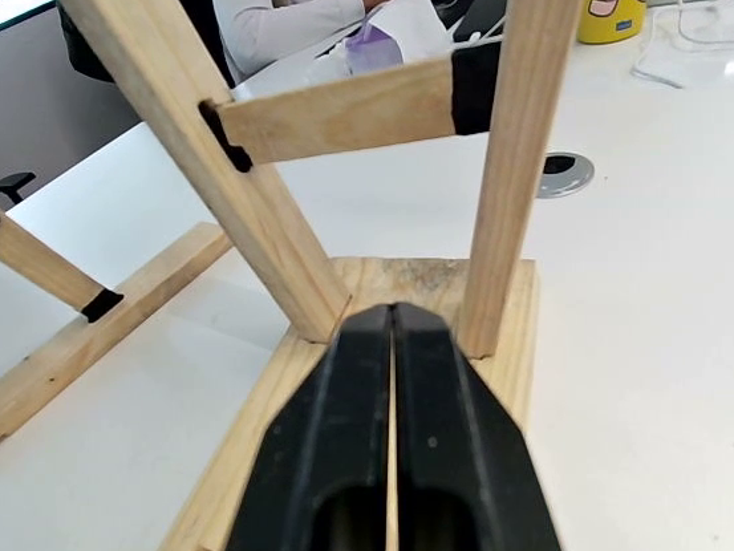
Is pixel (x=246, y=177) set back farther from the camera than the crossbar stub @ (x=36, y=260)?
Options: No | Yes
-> No
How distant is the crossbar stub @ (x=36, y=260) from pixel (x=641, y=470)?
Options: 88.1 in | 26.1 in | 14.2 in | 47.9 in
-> 14.2 in
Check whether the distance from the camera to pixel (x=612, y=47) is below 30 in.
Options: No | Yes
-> Yes
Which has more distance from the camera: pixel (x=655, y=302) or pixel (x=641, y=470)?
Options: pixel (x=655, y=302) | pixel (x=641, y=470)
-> pixel (x=655, y=302)
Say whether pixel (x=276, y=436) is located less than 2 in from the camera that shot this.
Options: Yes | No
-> No
